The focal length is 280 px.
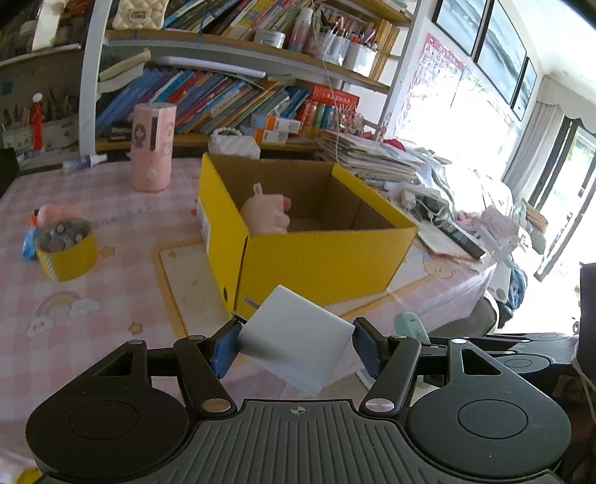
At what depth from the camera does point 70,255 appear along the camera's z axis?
0.248 meters

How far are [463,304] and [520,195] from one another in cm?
336.3

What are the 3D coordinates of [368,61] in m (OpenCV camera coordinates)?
(0.218, -0.621, 0.705)

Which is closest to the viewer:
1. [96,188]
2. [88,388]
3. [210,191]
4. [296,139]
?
[88,388]

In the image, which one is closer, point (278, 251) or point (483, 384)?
point (483, 384)

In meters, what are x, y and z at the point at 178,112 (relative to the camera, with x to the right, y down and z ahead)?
(-0.326, -0.390, 0.628)

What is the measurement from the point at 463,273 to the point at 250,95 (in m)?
0.731

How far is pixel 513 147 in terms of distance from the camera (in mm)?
2369

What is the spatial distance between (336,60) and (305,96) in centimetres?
16.1

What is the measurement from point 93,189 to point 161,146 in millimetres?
168

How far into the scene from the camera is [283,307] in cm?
13.4

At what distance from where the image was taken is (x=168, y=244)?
36.6 cm

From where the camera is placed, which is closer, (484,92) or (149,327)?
(149,327)

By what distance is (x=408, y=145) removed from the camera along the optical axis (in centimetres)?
146.8

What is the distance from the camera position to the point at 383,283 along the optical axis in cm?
38.9

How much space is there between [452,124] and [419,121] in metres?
0.400

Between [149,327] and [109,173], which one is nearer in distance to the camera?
[149,327]

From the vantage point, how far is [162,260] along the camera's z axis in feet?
1.105

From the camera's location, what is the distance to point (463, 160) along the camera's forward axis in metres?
1.898

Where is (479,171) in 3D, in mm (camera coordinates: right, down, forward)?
(1701, -811, 2150)

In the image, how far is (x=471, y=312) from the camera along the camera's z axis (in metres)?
0.760

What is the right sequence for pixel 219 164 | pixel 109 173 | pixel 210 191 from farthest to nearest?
pixel 109 173, pixel 219 164, pixel 210 191

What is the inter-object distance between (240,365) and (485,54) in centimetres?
229.1
